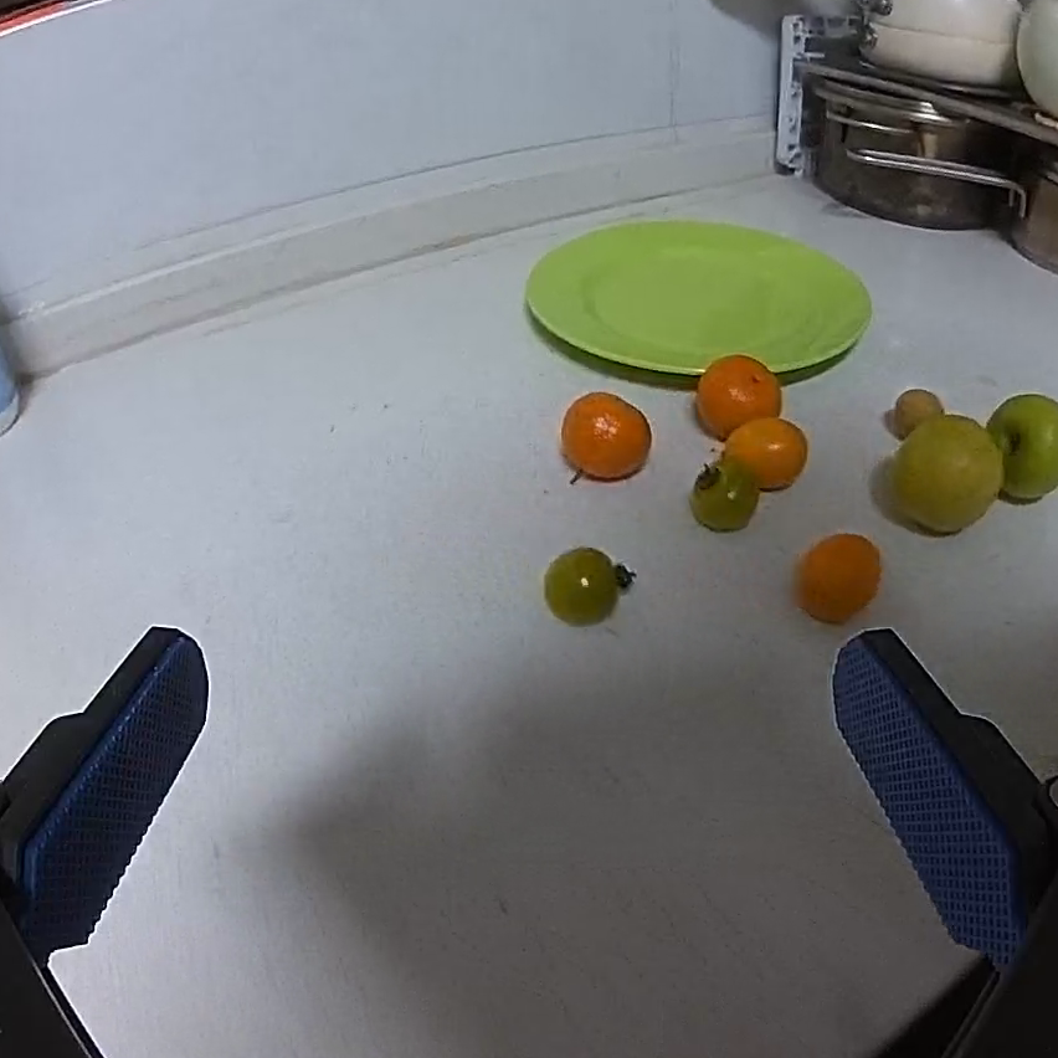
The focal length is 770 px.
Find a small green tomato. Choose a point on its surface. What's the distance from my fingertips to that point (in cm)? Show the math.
Where the fingertips would meet: at (520, 616), depth ≈ 13.1 cm
Small green tomato: at (583, 587), depth ≈ 27.0 cm
Forward = object depth − fingertip depth = 27.0 − 13.1 = 13.9 cm
Right of the fingertips ≈ 2.2 cm
Down from the fingertips ≈ 2.7 cm
Total distance = √(forward² + right² + down²) = √(13.9² + 2.2² + 2.7²) = 14.3 cm
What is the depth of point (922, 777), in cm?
7.7
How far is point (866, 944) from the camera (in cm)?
16.4
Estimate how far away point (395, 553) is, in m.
0.318
